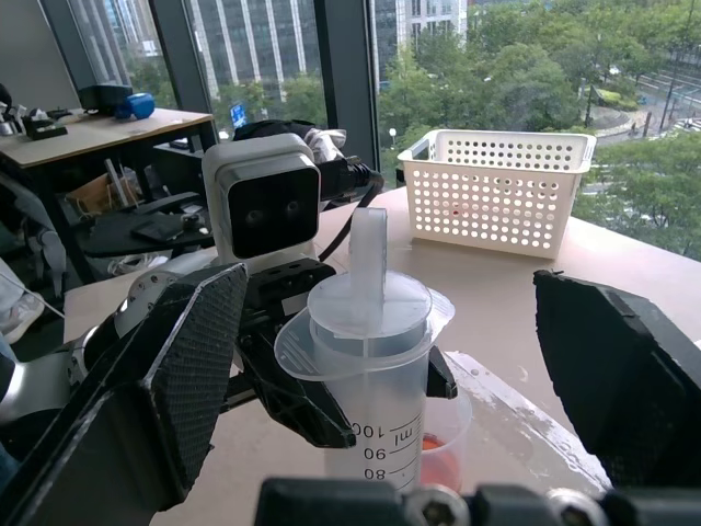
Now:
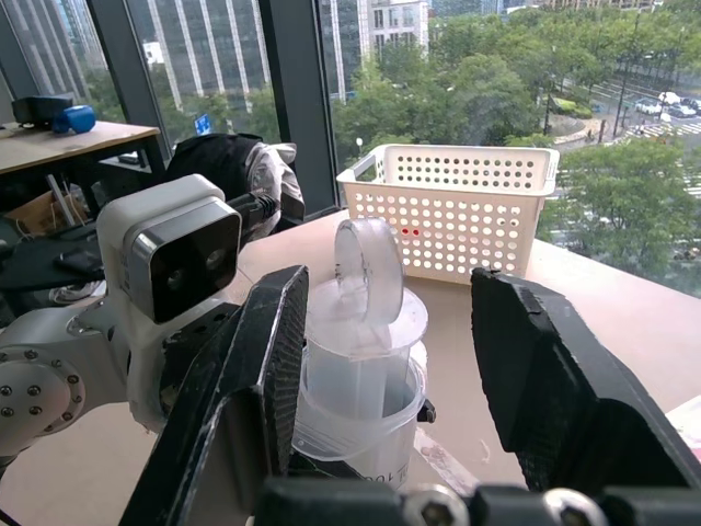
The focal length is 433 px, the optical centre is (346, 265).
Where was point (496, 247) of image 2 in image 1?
[536, 218]
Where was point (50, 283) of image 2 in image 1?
[129, 251]
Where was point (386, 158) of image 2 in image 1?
[437, 142]
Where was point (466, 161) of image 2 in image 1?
[510, 145]
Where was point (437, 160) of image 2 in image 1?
[484, 144]
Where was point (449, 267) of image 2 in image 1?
[493, 237]
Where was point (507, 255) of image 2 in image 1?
[545, 226]
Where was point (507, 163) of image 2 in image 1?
[548, 147]
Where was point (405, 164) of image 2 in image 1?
[455, 148]
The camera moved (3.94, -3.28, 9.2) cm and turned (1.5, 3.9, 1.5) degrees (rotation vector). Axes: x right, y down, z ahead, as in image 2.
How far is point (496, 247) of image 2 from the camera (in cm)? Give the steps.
Same point in image 1: (536, 218)
Lens distortion: small
With the camera's turn undone = (536, 218) rotated by (-1.5, -3.9, -1.5) degrees = (500, 226)
Shift in y = 226 − 247 = -21 px
Pixels from centre = 226 − 265 = -39 px
Depth = (focal length × move down − pixels from centre × move ahead) ÷ shift = (433 × (-3.28) − (-39) × 9.2) ÷ (-21) = (-1420.24 − (-358.8)) ÷ (-21) = -1061.44 ÷ (-21) = 50.5 cm
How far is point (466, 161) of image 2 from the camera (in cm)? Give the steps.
Same point in image 1: (510, 145)
Lens distortion: small
With the camera's turn undone = (510, 145) rotated by (-1.5, -3.9, -1.5) degrees = (473, 156)
Shift in x = 473 − 466 = 7 px, too small to triangulate
Depth by eye ≈ 62.9 cm
